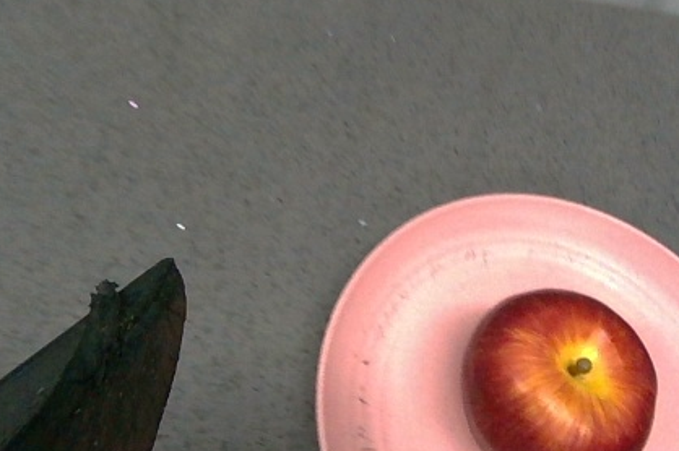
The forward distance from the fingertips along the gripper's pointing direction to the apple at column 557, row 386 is 0.10 m.
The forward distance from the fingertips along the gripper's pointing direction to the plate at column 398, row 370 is 0.15 m.
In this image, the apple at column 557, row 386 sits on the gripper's right.
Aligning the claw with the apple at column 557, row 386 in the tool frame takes 0.06 m right and 0.13 m down.
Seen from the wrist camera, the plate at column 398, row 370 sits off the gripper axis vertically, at 0.18 m down.
